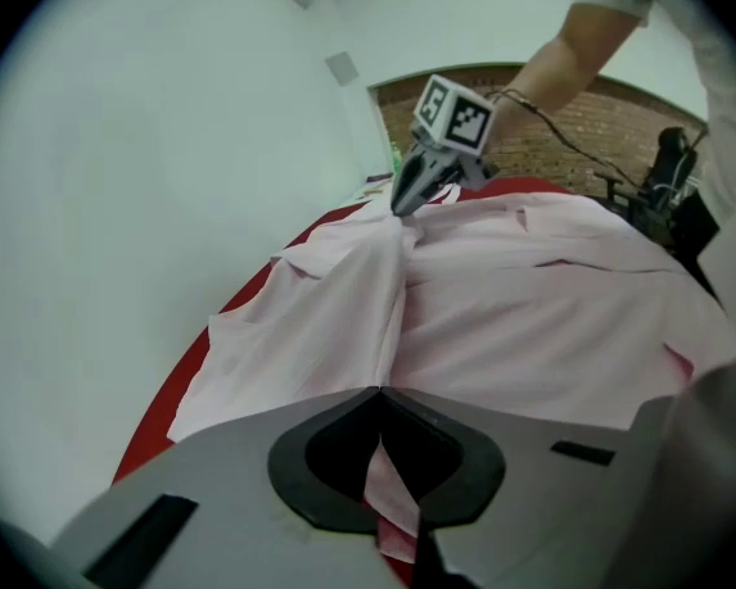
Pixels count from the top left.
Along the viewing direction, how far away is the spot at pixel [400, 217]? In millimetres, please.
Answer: Maybe 288 millimetres.
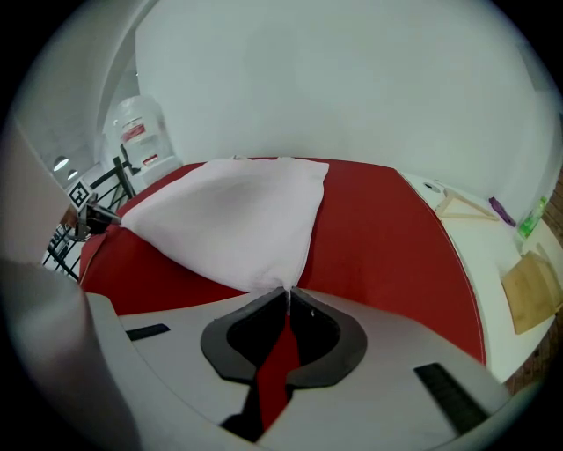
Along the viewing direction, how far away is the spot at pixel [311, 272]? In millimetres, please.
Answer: Maybe 146 millimetres.
